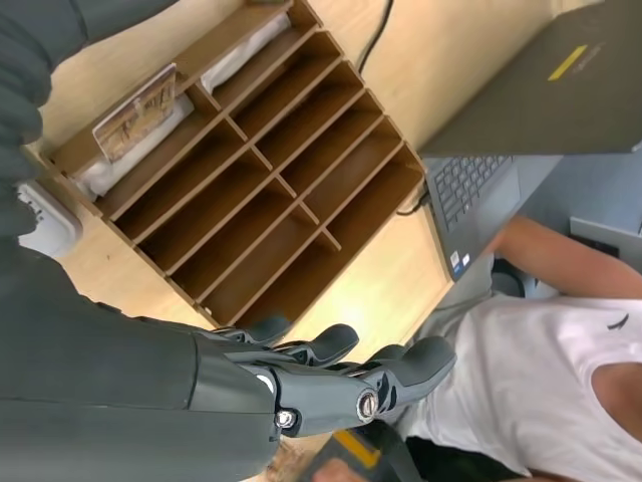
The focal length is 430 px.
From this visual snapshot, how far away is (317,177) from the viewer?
0.32m

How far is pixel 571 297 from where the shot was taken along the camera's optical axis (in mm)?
771

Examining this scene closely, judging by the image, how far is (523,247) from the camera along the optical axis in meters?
0.78

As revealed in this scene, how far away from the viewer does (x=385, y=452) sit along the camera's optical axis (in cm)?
89.5

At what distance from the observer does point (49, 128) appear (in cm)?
29.1

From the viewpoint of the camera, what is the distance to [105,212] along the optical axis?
269 mm

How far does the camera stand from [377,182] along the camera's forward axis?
0.35m

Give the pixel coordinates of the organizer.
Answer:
(260, 181)

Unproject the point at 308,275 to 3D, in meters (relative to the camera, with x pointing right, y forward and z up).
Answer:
(-0.009, 0.318, -0.026)

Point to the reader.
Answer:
[50, 215]

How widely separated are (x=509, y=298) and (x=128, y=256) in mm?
751

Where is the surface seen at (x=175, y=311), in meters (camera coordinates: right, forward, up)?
(-0.136, 0.403, -0.066)

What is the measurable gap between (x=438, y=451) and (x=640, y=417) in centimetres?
45.6

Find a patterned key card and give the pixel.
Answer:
(139, 104)

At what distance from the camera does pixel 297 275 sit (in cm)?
32.5
